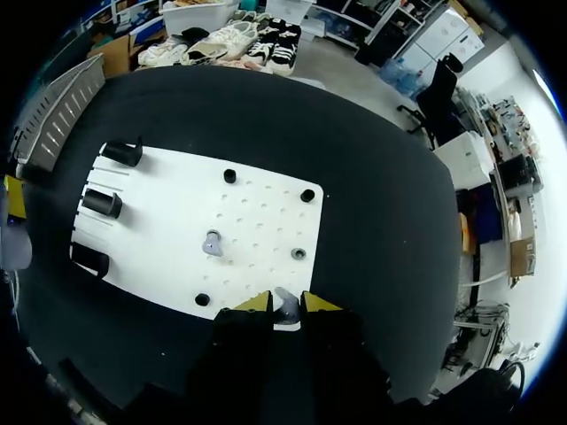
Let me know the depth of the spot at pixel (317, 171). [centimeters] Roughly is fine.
22cm
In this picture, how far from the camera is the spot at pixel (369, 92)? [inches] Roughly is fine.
61in
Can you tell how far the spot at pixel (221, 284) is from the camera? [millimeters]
158mm
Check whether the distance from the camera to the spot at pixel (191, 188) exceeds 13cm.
yes
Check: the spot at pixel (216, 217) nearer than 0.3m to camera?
yes
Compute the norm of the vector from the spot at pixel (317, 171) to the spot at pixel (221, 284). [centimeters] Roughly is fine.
16cm
